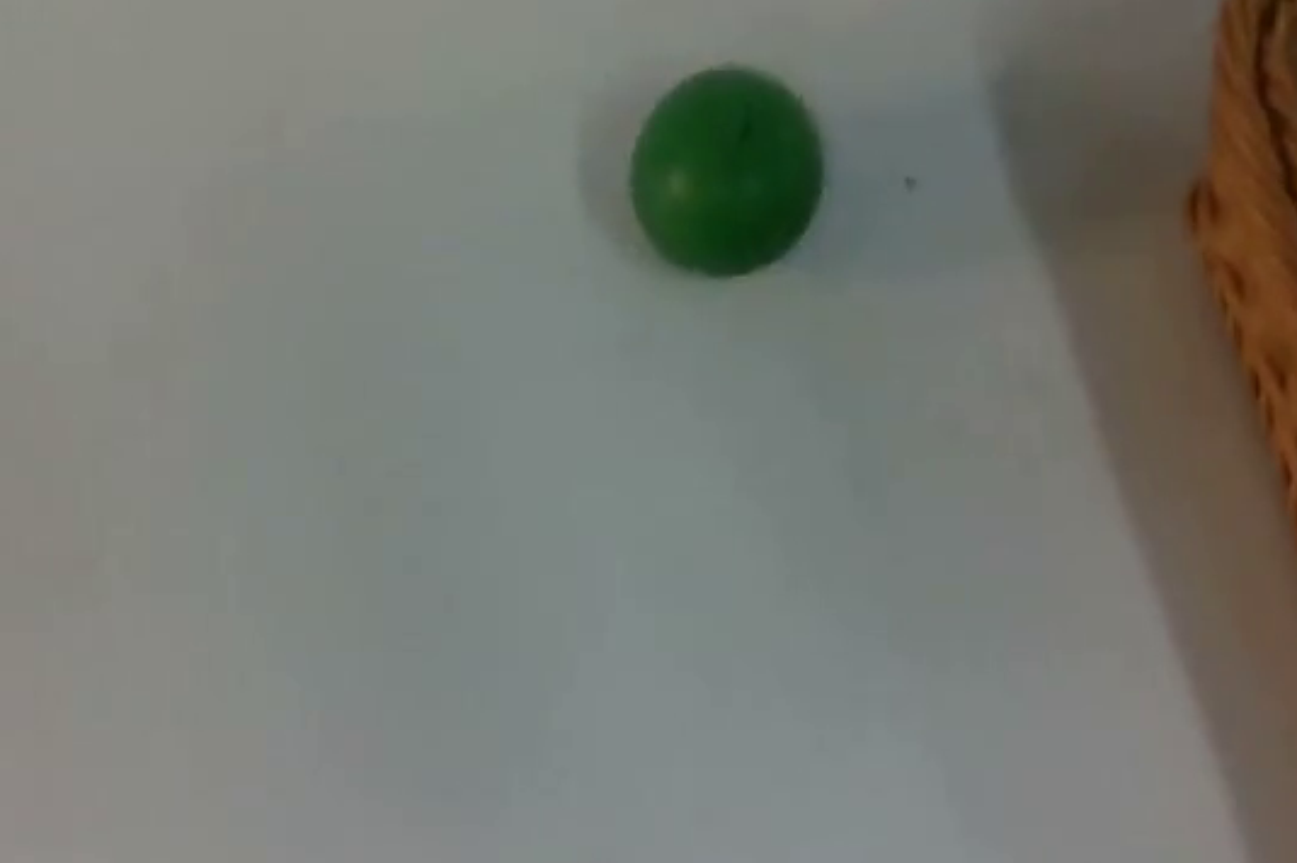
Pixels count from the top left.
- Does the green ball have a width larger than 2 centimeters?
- Yes
